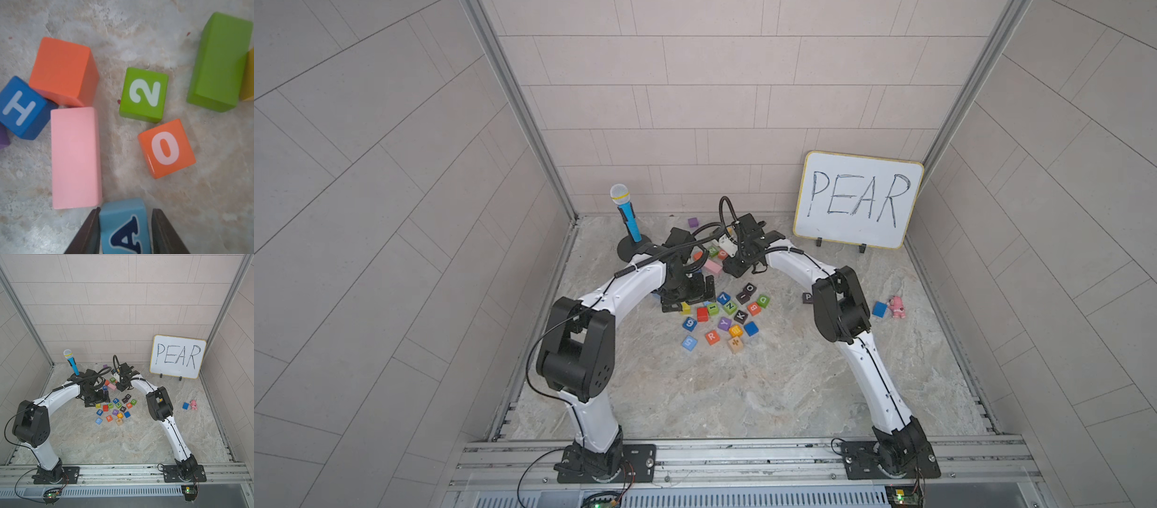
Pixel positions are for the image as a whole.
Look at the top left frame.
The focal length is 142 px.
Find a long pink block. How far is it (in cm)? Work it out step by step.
Pixel: (75, 156)
Endpoints: (51, 158), (100, 156)
Apparent size = sqrt((100 - 51)^2 + (158 - 156)^2) = 49 px
True size ≈ 3.2 cm
Distance from the camera = focal length * true size / apparent size = 142 * 3.2 / 49 = 9.3 cm
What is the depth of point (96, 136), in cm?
9.8
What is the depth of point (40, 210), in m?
0.11
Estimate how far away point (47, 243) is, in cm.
10.4
